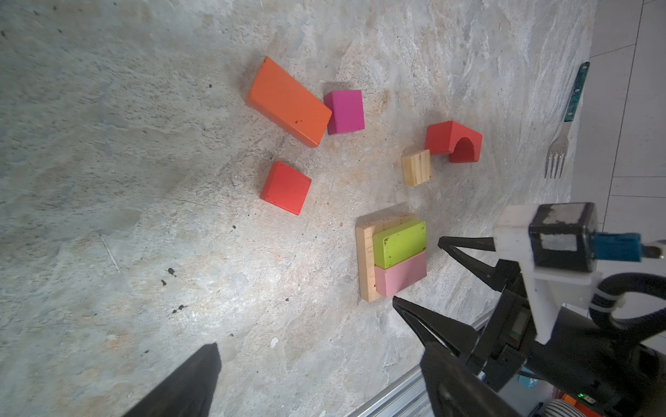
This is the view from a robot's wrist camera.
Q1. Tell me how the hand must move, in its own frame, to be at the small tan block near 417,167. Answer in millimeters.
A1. It's 105 mm right, 26 mm up and 182 mm forward in the gripper's frame.

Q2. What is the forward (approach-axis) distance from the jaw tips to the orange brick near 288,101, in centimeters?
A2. About 12.6 cm along the axis.

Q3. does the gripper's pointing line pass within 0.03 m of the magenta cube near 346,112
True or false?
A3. False.

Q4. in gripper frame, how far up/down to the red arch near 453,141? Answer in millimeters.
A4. For the arm to point straight at the red arch near 453,141, its up/down shift in the tool frame is 49 mm up.

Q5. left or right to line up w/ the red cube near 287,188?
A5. The answer is left.

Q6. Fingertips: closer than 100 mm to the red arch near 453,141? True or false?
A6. False.

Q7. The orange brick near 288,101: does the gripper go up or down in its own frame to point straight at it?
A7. In the tool frame, the vertical direction toward the orange brick near 288,101 is up.

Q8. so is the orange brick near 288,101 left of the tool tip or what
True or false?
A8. True.

